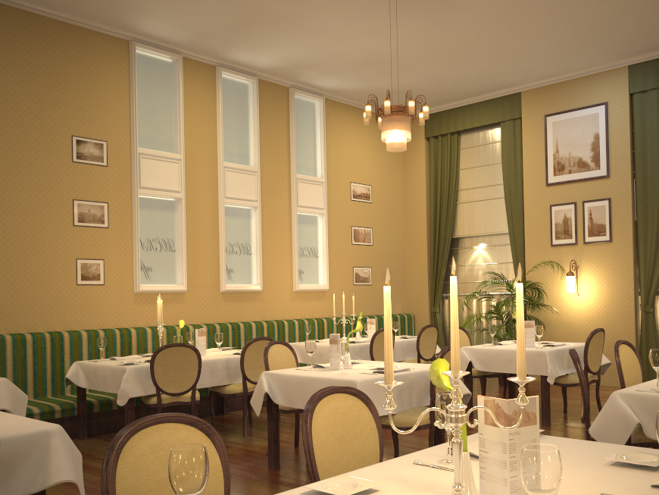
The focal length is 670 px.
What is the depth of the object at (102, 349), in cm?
653.3
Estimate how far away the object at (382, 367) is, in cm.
519.1
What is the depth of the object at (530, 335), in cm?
714.4
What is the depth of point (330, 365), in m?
5.45
